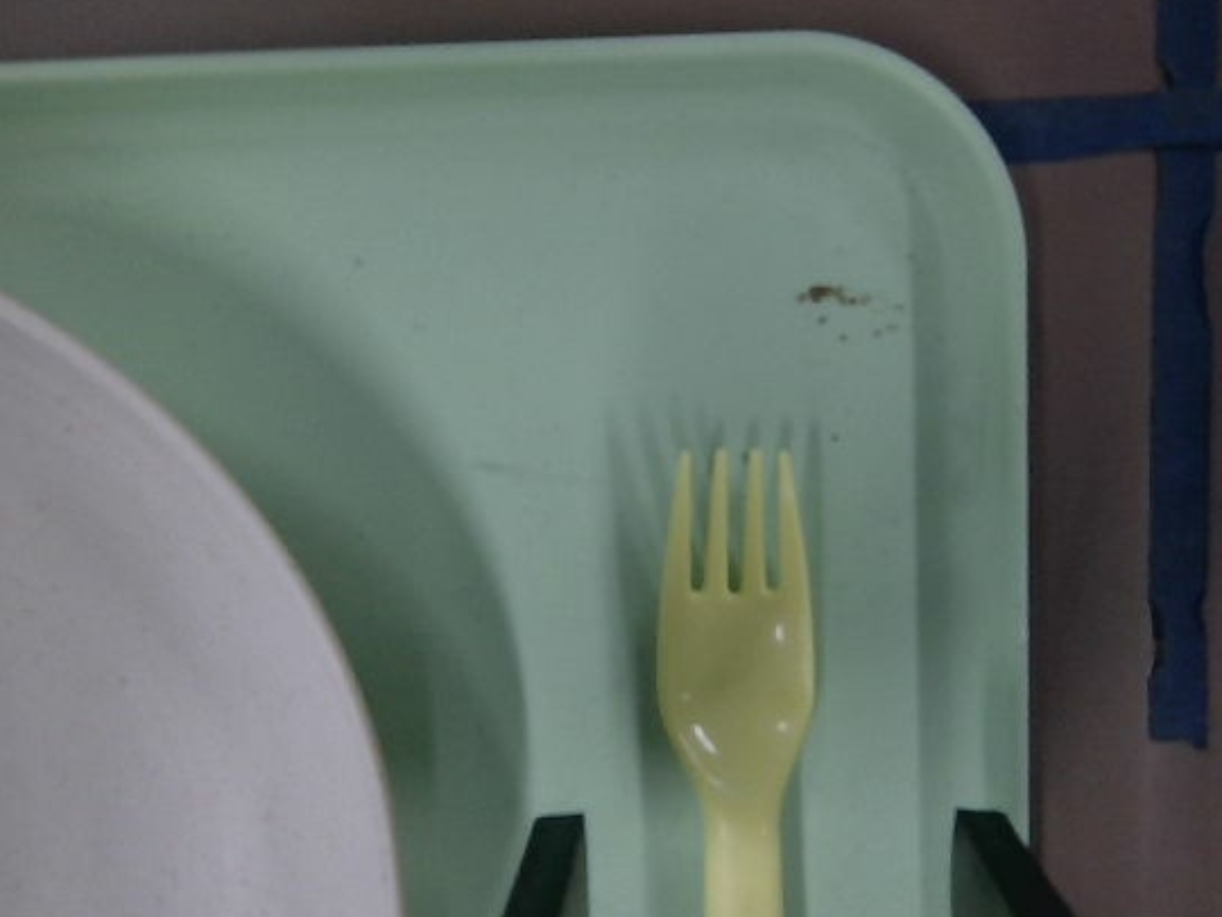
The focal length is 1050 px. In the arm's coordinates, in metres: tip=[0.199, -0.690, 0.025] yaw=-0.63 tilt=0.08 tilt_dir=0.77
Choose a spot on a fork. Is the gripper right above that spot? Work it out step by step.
Fork: at (738, 696)
Going straight down, the gripper lands at: (761, 839)
Gap right in the image: about -0.003 m
Gap up in the image: about 0.025 m
Image right, in the arm's axes = (cos(yaw), sin(yaw)) = (cos(-0.63), sin(-0.63)) = (0.808, -0.589)
Image up, in the arm's axes = (-sin(yaw), cos(yaw)) = (0.589, 0.808)
Move = gap right * image right + gap up * image up = -0.003 * (0.808, -0.589) + 0.025 * (0.589, 0.808) = (0.012, 0.022) m
Target = tip + move = (0.199, -0.690) + (0.012, 0.022) = (0.211, -0.668) m
Length of the move = sqrt(0.012^2 + 0.022^2) = 0.025 m
Lined up (within 0.02 m)? 0.025 >= 0.02, so no
